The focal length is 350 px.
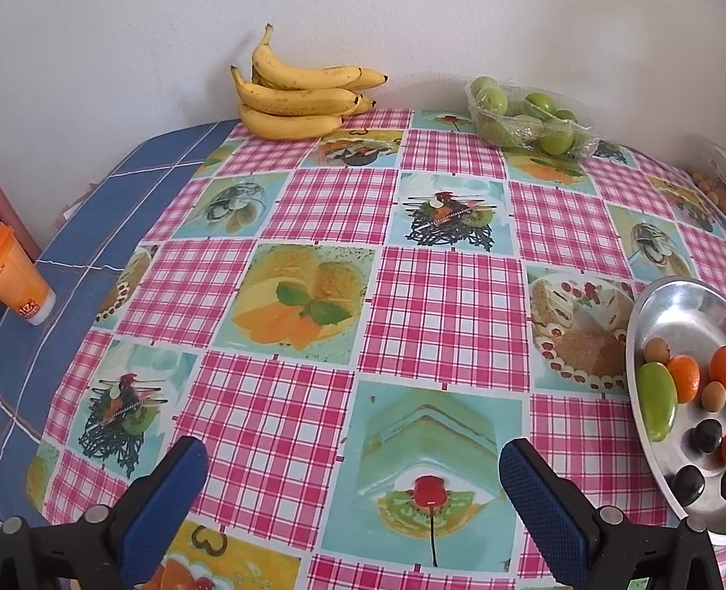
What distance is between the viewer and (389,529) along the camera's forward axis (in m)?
0.168

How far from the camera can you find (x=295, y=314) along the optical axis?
0.271 metres

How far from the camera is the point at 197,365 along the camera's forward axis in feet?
0.818

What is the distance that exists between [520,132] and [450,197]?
0.151 m

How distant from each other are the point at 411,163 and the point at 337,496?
34.5 centimetres

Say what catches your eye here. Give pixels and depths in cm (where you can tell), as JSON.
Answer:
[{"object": "plain off-white wall", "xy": [115, 18]}, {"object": "table", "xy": [75, 230], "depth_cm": 42.6}]

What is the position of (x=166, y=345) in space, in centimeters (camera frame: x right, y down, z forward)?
(-16.7, 4.0, 26.4)

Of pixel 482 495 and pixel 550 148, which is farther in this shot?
pixel 550 148

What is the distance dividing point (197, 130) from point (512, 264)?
1.943 ft

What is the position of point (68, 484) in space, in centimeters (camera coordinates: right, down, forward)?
(-24.9, 15.1, 18.5)

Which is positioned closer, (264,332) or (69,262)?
(264,332)

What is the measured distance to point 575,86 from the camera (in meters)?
0.400

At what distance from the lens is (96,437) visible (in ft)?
0.697

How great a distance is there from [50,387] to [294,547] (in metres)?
0.300

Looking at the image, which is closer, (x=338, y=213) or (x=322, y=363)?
(x=322, y=363)

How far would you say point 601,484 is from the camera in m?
0.165

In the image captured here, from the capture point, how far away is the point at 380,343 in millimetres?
248

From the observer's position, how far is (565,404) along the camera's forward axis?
20.5 cm
